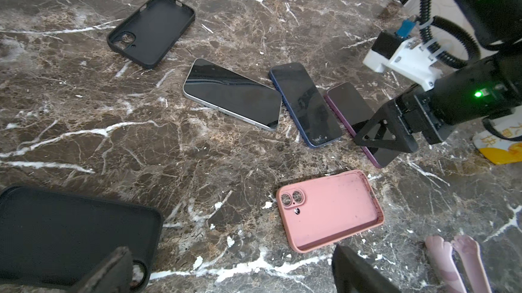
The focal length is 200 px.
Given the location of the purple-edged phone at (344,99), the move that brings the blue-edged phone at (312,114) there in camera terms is 2.7 inches right, 1.1 inches up and 1.2 inches forward.
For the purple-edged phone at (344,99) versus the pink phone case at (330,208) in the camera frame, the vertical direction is up.
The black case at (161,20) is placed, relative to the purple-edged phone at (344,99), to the left in this shot.
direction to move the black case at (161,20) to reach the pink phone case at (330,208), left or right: right
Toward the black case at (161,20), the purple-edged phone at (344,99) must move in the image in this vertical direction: up.
